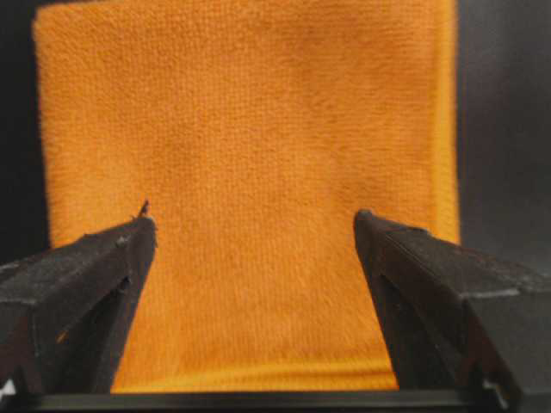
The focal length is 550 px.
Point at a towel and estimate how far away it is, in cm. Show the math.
Pixel: (258, 154)
Endpoints: (48, 197), (456, 191)
Span in the image = sqrt((456 - 48)**2 + (197 - 191)**2) = 408 px
Physical span ~ 14.2 cm
Depth = focal length * physical span / span in the image = 550 * 14.2 / 408 = 19.1 cm
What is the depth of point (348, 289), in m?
0.190
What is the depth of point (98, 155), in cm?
18.8
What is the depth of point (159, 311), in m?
0.193
